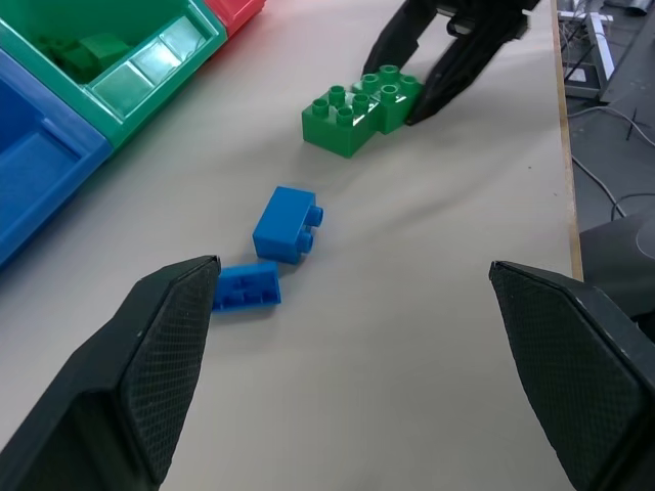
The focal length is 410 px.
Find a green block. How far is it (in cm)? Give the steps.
Position in the image: (340, 120)
Opposite edges: (308, 106), (373, 133)
Apparent size = √((373 − 308)² + (133 − 106)²) = 70 px
True size ≈ 3.9 cm
Depth = focal length × true size / apparent size = 410 × 3.9 / 70 = 22.8 cm
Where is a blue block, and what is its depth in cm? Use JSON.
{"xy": [282, 237], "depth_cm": 16.6}
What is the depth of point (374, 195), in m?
0.199
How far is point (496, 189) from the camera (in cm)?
19.5
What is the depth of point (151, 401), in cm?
6.4
